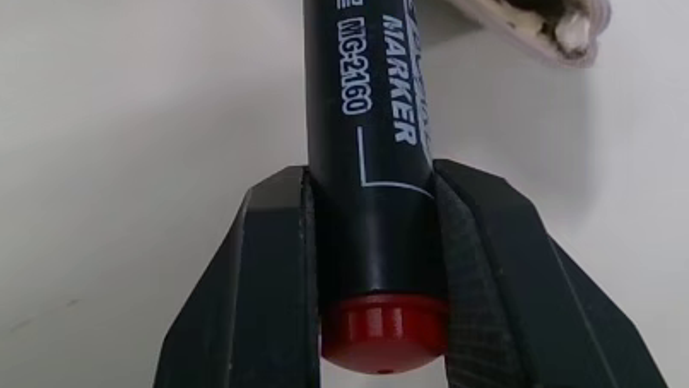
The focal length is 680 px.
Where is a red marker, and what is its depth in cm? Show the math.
Pixel: (365, 82)
Edge pixels: (305, 67), (420, 60)
Span in pixels = sqrt((420 - 305)^2 + (67 - 60)^2) = 115 px
Real span: about 1.7 cm
Depth = focal length * real span / span in pixels = 680 * 1.7 / 115 = 10.1 cm
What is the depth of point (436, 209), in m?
0.09
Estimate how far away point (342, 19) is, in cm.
10.1
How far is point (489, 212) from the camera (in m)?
0.08
